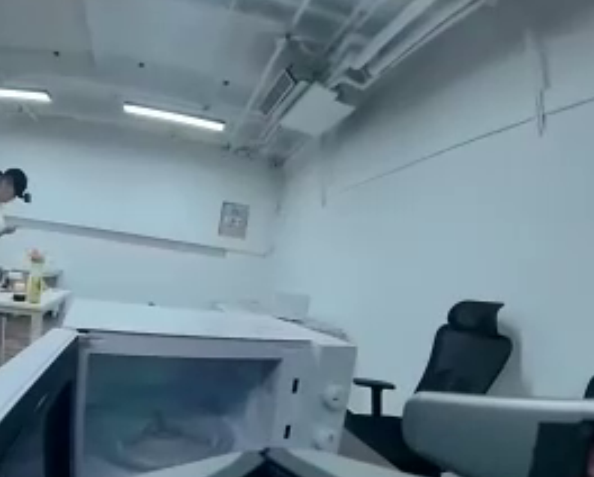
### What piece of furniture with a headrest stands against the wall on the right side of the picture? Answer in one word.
Chair

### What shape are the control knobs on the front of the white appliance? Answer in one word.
Round

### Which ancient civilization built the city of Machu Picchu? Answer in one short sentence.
The Inca built Machu Picchu.

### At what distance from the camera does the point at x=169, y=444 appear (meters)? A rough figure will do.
0.5 m

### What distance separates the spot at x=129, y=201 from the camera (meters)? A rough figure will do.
4.6 m

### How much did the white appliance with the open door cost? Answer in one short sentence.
I can't tell its price from a photo.

